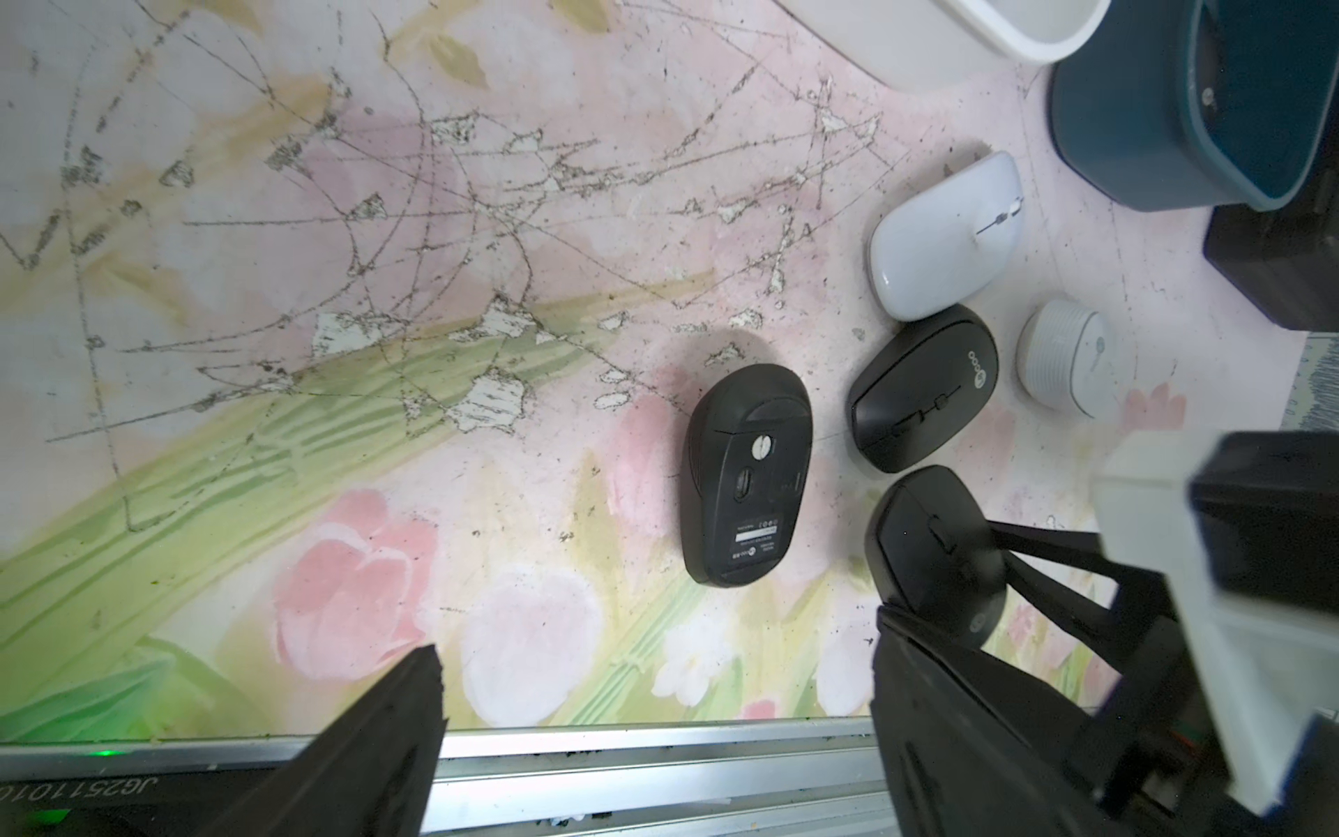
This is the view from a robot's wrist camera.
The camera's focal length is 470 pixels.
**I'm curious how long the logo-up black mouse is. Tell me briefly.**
My estimate is 8.9 cm.

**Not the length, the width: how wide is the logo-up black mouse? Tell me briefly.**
Maybe 5.9 cm.

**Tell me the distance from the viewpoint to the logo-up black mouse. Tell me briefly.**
Close to 23.3 cm.

